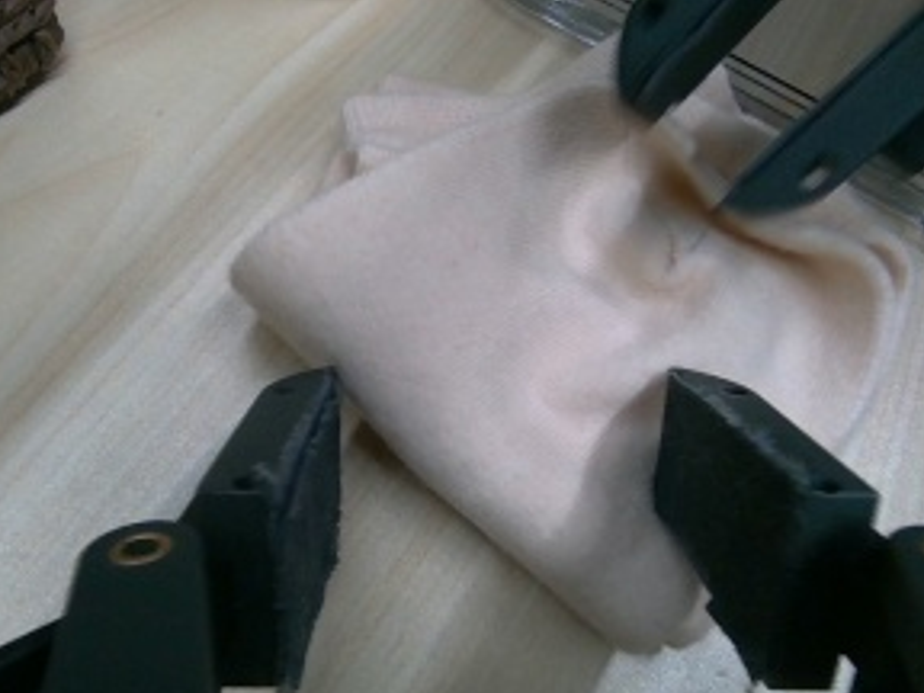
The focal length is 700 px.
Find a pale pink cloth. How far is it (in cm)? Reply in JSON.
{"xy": [518, 267], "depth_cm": 10.0}
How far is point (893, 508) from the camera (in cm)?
11.8
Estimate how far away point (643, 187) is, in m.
0.116
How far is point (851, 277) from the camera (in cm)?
10.8
